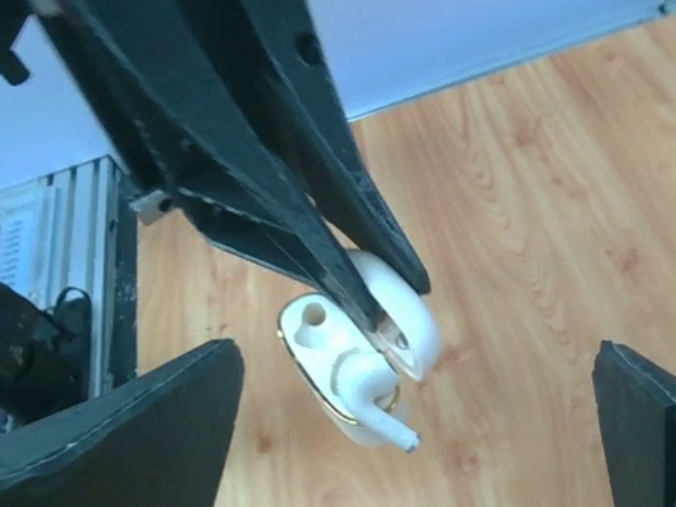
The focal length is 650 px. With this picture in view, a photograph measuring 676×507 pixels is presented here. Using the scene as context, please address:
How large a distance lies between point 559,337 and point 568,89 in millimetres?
299

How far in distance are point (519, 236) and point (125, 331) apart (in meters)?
0.400

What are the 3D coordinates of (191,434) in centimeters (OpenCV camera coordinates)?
(-2.7, 3.4, 12.5)

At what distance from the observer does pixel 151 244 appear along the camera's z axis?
73.9 centimetres

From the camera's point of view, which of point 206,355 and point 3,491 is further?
point 206,355

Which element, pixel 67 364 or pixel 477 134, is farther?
pixel 477 134

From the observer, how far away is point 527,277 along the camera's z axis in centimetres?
57.0

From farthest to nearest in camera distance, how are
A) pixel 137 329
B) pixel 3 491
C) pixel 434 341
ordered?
pixel 137 329 > pixel 434 341 > pixel 3 491

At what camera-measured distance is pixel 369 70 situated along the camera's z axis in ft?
2.616

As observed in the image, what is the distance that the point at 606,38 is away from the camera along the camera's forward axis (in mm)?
710

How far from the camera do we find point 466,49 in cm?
79.1

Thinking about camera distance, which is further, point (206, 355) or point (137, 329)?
point (137, 329)

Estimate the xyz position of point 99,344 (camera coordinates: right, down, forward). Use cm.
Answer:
(-23.1, 9.1, 68.0)

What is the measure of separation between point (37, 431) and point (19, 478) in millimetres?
22

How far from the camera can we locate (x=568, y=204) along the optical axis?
600 mm

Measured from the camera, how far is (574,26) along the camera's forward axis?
0.783 m

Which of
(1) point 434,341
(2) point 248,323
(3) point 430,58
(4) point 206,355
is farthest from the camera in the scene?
(3) point 430,58

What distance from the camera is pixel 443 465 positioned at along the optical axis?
0.499m

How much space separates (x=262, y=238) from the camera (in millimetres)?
230

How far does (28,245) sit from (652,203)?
2.210ft

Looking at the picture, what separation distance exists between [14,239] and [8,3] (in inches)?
23.10

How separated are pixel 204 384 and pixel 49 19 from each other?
0.374 ft

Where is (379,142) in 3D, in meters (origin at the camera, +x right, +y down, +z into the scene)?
(0.048, -0.121, 0.724)
